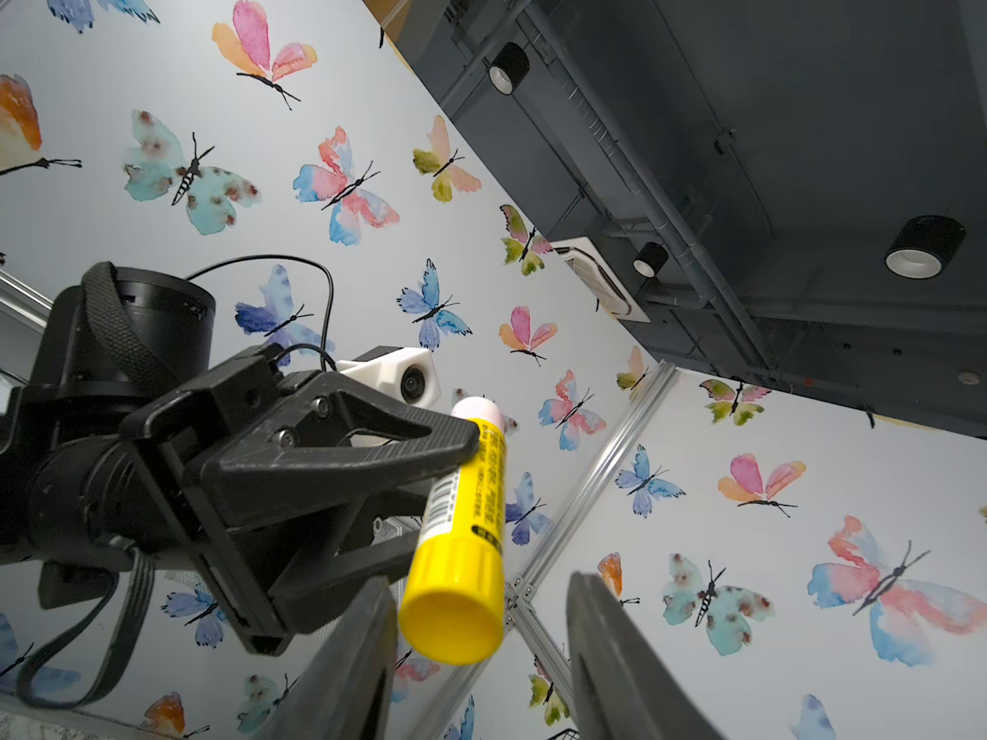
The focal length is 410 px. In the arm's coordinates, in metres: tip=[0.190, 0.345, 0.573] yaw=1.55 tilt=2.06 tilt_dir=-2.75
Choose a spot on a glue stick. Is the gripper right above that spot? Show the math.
Glue stick: at (451, 607)
Going straight down, the gripper lands at: (475, 603)
Gap right in the picture ≈ -0.006 m
Gap up in the picture ≈ -0.009 m
Picture right, in the arm's axes = (cos(yaw), sin(yaw)) = (cos(1.55), sin(1.55)) = (0.021, 1.000)
Picture up, in the arm's axes = (-sin(yaw), cos(yaw)) = (-1.000, 0.021)
Move = gap right × picture right + gap up × picture up = -0.006 × (0.021, 1.000) + (-0.009) × (-1.000, 0.021) = (0.009, -0.006) m
Goal = tip + move = (0.190, 0.345) + (0.009, -0.006) = (0.199, 0.339) m
Length of the move = √(0.009² + (-0.006)²) = 0.011 m
Lined up (within 0.02 m)? 0.011 < 0.02, so yes
